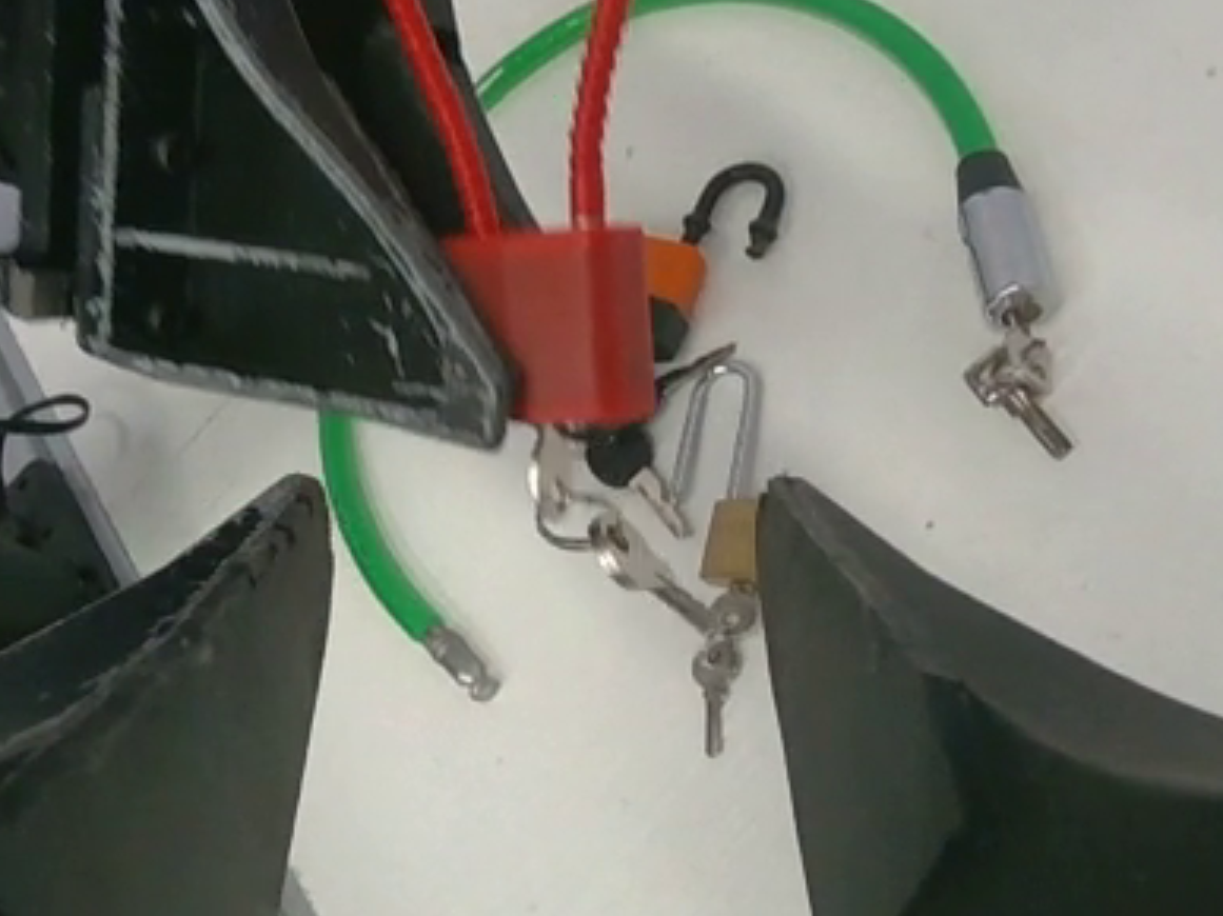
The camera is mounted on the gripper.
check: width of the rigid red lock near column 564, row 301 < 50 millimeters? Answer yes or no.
yes
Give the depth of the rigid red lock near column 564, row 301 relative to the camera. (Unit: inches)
7.4
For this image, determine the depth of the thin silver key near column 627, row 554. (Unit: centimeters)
39.7
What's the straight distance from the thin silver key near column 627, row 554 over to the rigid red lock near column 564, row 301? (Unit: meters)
0.223
